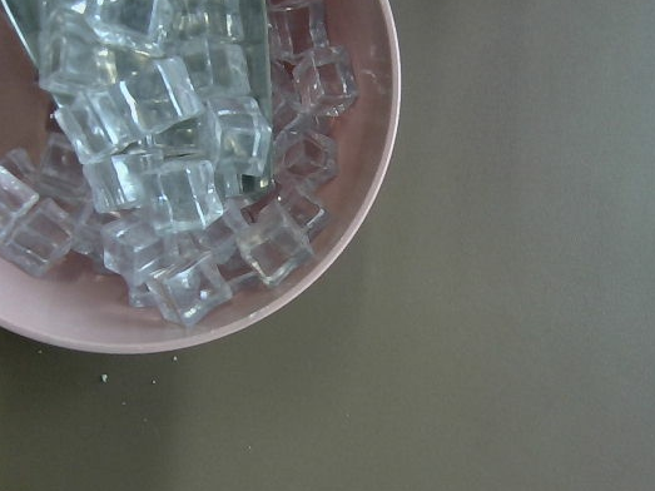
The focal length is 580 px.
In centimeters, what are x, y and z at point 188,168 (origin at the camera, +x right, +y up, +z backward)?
(-5.2, 2.9, -21.9)

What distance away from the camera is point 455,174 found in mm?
315

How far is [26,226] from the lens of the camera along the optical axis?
0.794 feet

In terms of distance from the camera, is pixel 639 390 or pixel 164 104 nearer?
pixel 164 104

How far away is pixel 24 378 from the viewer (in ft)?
0.986

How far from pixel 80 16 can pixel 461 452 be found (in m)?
0.276

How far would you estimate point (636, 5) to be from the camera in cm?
32.3

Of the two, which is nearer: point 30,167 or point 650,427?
point 30,167

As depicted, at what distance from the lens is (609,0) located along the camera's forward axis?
12.68 inches

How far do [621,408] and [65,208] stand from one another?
0.307 meters

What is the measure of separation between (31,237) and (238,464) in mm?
155

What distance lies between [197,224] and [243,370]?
11.3 cm

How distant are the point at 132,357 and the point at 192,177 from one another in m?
0.130

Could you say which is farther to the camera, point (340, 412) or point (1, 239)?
point (340, 412)

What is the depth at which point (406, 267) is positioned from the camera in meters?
0.313

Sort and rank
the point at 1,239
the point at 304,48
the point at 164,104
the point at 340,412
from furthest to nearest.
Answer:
the point at 340,412 > the point at 304,48 > the point at 1,239 > the point at 164,104

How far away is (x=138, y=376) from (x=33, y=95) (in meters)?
0.149

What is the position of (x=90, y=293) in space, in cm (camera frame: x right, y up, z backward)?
(-10.4, -2.1, -25.6)

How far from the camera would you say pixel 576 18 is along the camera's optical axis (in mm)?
321

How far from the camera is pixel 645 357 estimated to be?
32.2 cm

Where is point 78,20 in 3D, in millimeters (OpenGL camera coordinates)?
(-92, 83, -218)

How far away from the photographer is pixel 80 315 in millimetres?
234

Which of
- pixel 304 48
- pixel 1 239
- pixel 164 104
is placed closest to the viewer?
pixel 164 104
